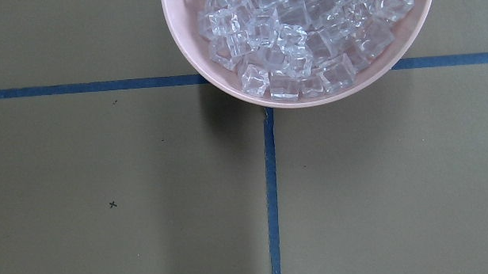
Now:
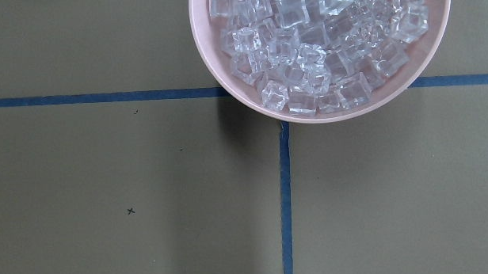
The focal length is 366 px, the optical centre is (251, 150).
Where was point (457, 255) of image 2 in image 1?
[449, 242]
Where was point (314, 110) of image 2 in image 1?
[296, 95]
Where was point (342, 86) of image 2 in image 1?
[325, 69]
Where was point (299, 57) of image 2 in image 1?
[279, 39]
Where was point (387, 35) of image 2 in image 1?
[372, 13]
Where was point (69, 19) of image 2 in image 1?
[43, 7]
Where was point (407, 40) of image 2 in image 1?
[393, 18]
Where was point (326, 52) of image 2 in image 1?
[308, 33]
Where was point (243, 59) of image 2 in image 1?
[222, 43]
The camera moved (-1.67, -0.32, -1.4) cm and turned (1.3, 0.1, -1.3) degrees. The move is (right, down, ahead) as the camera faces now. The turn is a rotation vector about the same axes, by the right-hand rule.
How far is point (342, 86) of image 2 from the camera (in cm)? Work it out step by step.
In image 1: (325, 69)
Lens distortion: small
With the camera's turn undone = (325, 69) rotated by (-1.3, -0.1, 1.3) degrees = (326, 79)
Parallax in x = 326 − 342 = -16 px
Pixels from centre = 326 − 251 = 75 px
Depth = (focal length × move right − pixels from centre × move ahead) ÷ parallax = (366 × (-1.67) − 75 × (-1.4)) ÷ (-16) = (-611.22 − (-105)) ÷ (-16) = -506.22 ÷ (-16) = 31.6 cm
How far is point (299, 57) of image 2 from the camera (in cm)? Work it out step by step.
In image 1: (279, 39)
Lens distortion: small
With the camera's turn undone = (279, 39) rotated by (-1.3, -0.1, 1.3) degrees = (281, 49)
Parallax in x = 281 − 299 = -18 px
Pixels from centre = 281 − 251 = 30 px
Depth = (focal length × move right − pixels from centre × move ahead) ÷ parallax = (366 × (-1.67) − 30 × (-1.4)) ÷ (-18) = (-611.22 − (-42)) ÷ (-18) = -569.22 ÷ (-18) = 31.6 cm
